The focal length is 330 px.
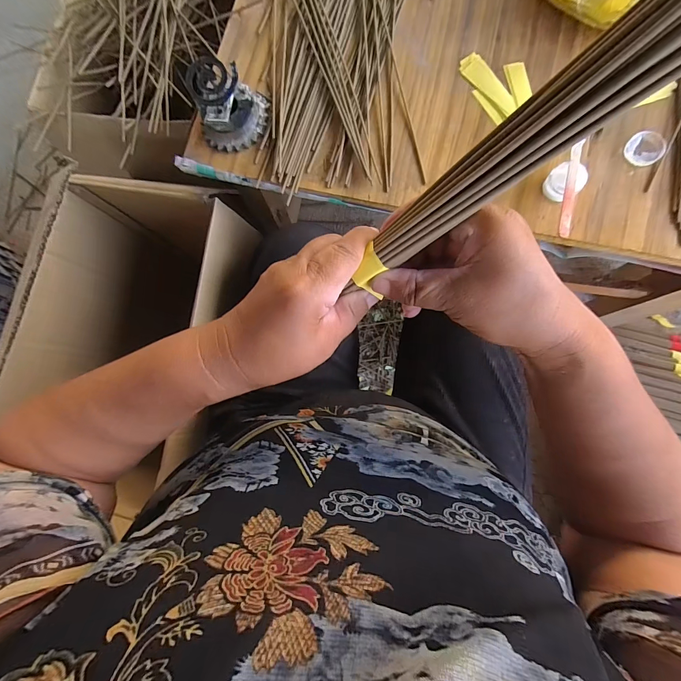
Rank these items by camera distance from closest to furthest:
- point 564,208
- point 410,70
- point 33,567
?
point 33,567
point 564,208
point 410,70

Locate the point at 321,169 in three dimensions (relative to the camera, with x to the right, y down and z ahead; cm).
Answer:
(-2.4, -21.5, 41.4)

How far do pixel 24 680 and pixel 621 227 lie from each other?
54.9 centimetres

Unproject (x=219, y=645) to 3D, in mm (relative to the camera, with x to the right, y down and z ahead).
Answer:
(-43, 110, 118)

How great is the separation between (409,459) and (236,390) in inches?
4.82

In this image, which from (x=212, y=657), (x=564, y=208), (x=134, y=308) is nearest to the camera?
(x=212, y=657)

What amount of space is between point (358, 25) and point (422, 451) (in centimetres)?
52.7

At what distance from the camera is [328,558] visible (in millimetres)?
151

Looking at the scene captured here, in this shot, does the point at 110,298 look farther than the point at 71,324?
Yes

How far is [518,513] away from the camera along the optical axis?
20.9 cm

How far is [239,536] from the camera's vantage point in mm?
158

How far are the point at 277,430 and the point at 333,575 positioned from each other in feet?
0.35

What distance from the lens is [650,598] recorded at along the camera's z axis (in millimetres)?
179

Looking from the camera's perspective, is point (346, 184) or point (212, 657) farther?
point (346, 184)

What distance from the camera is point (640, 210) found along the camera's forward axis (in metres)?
0.37

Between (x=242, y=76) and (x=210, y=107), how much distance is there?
0.07 metres

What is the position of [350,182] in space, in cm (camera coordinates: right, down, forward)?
(1.3, -19.7, 40.7)

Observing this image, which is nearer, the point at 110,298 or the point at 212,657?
the point at 212,657

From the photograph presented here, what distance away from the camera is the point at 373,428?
0.26m

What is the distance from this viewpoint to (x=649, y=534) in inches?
7.96

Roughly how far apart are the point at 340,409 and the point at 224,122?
374mm

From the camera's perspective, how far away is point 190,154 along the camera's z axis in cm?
43.4

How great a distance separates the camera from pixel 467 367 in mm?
379
